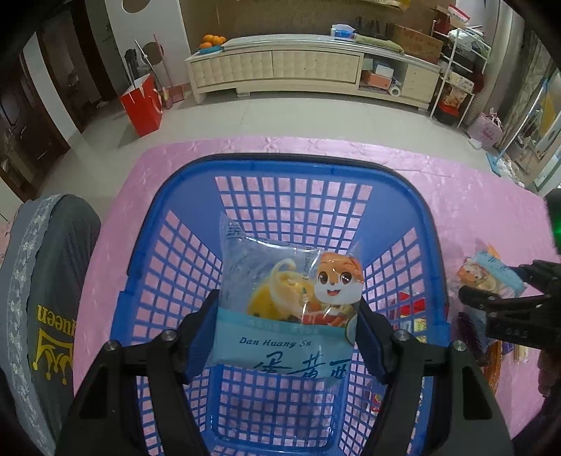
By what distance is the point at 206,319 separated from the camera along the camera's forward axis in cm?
8.5

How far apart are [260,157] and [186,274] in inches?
4.05

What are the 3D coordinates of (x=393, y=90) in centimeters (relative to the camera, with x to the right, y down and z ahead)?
(75.6, -99.8, 109.6)

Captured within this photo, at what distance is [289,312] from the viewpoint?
3.68 inches

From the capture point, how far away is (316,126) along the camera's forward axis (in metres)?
1.049

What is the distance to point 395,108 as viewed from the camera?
1.180 meters

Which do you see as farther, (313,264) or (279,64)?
(279,64)

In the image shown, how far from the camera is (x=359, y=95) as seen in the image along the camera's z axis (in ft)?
4.042

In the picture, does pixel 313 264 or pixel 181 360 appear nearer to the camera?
pixel 181 360

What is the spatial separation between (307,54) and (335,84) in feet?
0.929

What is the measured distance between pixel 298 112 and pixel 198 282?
4.040 feet

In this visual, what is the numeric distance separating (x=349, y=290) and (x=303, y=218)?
8.8cm

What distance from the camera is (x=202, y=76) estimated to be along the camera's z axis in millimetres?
1076

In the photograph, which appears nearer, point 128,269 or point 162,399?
point 162,399

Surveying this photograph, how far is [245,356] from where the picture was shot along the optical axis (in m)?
0.087

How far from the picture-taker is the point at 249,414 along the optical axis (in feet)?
0.516

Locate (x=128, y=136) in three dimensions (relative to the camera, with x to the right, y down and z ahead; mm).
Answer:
(-1172, -744, 1184)

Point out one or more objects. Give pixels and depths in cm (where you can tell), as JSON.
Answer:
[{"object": "blue mesh basket", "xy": [281, 163]}, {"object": "light-blue snack packet", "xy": [281, 274], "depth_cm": 9.9}]
